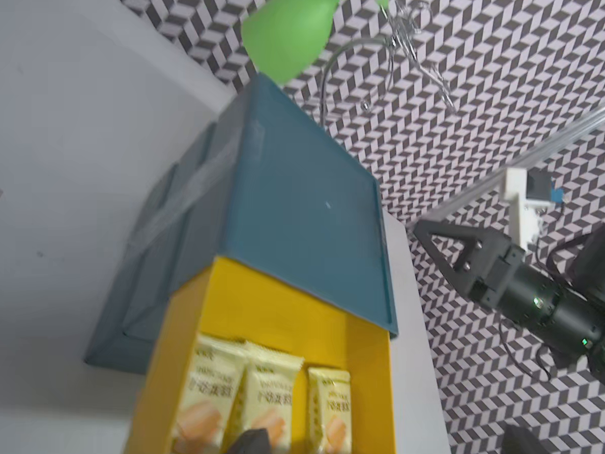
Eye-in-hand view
What's the z-distance of the spot at pixel column 24, row 230 from the camera? Give it in cm. Use a full sentence. The camera sees the spot at pixel column 24, row 230 at a depth of 37.1 centimetres.
At what distance from the camera does the spot at pixel column 514, row 86 appear? Give it in cm. Use a full sentence. The distance from the camera to the spot at pixel column 514, row 86 is 70.7 centimetres.
Out of the spot at pixel column 462, row 134 and the spot at pixel column 90, row 430, which is closer in? Use a full sentence. Of the spot at pixel column 462, row 134 and the spot at pixel column 90, row 430, nearest the camera position is the spot at pixel column 90, row 430.
How far into the scene is the spot at pixel column 330, row 85, counting from the camera? Give it in cm. Use a full sentence. Looking through the camera, the spot at pixel column 330, row 85 is about 72.9 centimetres away.
Between the spot at pixel column 554, row 423 and the spot at pixel column 450, row 432, what's closest to the camera? Use a full sentence. Comparing the spot at pixel column 554, row 423 with the spot at pixel column 450, row 432, the nearer to the camera is the spot at pixel column 554, row 423.
Length of the straight line joining the spot at pixel column 90, row 430 and the spot at pixel column 554, row 423? Give it in cm. Use a full sentence. The distance from the spot at pixel column 90, row 430 to the spot at pixel column 554, row 423 is 85.5 centimetres.
